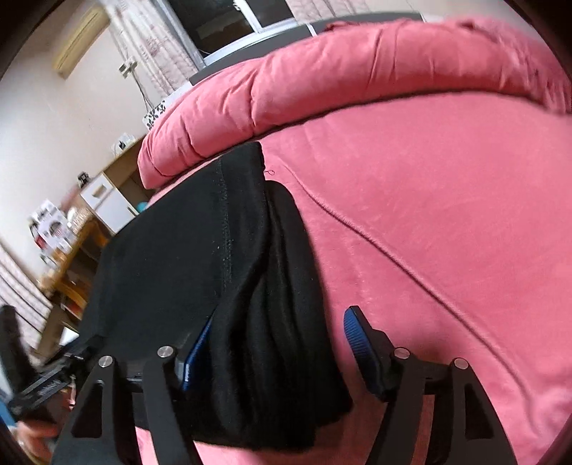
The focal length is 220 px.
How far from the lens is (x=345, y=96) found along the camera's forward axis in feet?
1.159

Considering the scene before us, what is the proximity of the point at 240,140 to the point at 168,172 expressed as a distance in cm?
23.7

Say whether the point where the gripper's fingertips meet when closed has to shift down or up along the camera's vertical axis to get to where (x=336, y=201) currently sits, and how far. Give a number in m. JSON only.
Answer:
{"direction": "up", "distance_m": 0.082}

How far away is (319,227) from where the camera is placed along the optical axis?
19.1 centimetres

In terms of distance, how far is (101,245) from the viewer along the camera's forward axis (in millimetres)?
1044

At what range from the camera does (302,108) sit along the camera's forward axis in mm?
385

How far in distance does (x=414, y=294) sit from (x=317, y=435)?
0.103 metres

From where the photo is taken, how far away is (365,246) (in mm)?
157

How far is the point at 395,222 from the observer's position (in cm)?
15.9

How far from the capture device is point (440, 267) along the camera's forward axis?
12.0cm

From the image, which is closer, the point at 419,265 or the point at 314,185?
the point at 419,265

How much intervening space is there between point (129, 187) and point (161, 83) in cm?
102.7

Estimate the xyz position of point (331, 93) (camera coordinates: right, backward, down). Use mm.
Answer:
(93, -349, -309)

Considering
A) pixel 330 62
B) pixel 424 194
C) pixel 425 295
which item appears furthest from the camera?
pixel 330 62

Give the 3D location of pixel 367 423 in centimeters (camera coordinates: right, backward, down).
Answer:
(4.4, -8.4, 9.3)

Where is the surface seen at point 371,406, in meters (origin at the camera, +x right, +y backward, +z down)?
(0.047, -0.090, 0.085)

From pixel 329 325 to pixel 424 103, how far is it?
0.437m

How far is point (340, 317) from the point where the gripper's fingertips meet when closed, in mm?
36

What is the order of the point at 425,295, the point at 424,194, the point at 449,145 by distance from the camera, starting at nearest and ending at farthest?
the point at 425,295, the point at 424,194, the point at 449,145

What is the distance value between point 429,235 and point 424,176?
0.256ft

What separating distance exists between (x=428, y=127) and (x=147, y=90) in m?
2.113

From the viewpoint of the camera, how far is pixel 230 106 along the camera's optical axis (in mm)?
393

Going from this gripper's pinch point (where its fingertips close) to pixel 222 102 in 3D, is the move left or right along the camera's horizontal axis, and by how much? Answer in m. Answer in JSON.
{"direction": "left", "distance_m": 0.139}

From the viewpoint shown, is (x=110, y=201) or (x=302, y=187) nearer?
(x=302, y=187)

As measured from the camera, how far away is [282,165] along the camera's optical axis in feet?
0.990

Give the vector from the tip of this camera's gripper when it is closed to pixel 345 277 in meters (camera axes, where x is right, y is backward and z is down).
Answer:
(0.042, -0.020, -0.017)

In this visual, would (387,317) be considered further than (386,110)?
No
